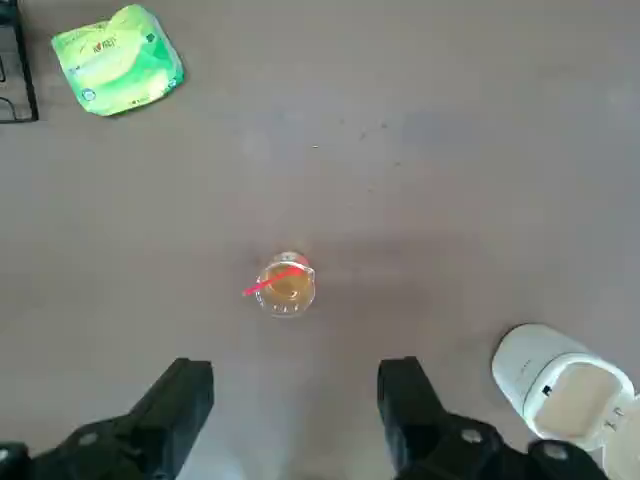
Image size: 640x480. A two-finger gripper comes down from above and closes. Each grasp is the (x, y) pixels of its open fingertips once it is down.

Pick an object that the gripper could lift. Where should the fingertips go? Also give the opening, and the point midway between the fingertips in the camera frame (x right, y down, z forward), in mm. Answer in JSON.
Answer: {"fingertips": [[258, 270], [314, 300]], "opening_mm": 90, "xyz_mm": [-52, 59, 549]}

